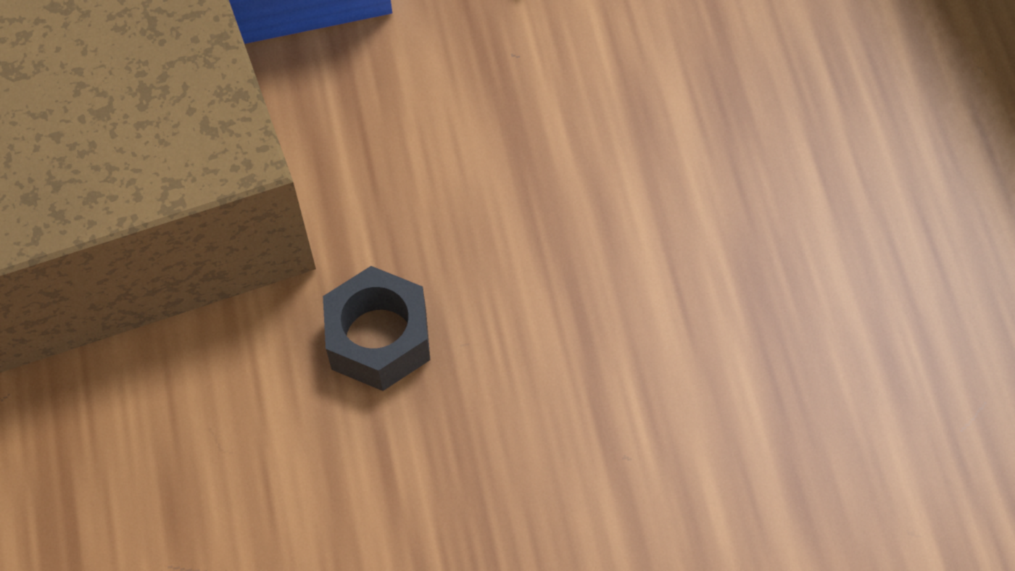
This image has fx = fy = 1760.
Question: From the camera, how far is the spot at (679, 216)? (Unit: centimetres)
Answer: That's 35.5cm.

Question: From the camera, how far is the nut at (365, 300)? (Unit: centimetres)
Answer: That's 34.2cm.

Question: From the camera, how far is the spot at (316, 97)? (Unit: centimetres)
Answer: That's 37.0cm.

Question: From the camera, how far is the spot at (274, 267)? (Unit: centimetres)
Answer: That's 34.4cm.

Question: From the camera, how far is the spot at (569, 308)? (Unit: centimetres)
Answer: That's 34.6cm.

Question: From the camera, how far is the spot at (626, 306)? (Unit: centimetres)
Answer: That's 34.6cm.

